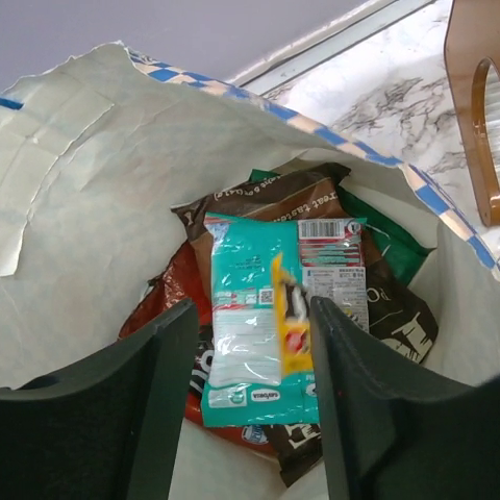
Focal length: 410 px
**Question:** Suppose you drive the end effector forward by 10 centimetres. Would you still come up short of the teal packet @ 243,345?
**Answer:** Nope.

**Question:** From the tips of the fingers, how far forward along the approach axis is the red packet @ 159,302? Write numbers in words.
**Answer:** Eleven centimetres.

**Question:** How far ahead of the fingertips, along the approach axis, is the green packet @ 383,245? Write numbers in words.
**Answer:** Seventeen centimetres.

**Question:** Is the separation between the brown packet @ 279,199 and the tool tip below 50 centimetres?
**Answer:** Yep.

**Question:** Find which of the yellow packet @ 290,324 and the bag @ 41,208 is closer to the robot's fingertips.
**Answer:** The yellow packet.

